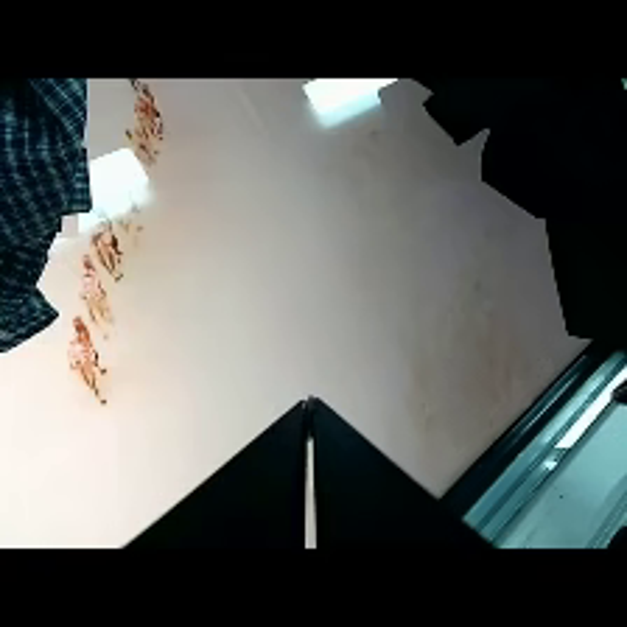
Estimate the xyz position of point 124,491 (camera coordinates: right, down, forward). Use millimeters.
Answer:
(-123, 122, 492)

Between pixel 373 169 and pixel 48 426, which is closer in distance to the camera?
pixel 48 426

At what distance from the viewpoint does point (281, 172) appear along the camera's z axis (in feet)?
2.055

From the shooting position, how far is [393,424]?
616 millimetres

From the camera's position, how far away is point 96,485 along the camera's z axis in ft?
1.588

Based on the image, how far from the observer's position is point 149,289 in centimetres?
54.0

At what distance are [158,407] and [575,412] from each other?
0.458 m

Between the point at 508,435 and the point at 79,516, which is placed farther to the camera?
the point at 508,435

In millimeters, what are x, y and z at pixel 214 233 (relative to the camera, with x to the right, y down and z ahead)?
(-68, -78, 579)

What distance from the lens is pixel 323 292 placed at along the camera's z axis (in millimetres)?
618

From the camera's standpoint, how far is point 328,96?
674 mm

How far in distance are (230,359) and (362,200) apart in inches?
8.68

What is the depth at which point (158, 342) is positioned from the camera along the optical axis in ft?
1.749

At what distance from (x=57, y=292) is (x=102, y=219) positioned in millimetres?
71

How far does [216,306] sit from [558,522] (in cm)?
40.7

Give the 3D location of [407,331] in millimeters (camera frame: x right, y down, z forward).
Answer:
(111, 7, 651)

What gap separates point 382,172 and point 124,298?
304 millimetres

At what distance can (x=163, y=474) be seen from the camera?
508 millimetres

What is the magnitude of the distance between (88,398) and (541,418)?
46.1cm

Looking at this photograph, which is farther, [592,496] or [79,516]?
[592,496]

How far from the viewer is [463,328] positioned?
686 mm
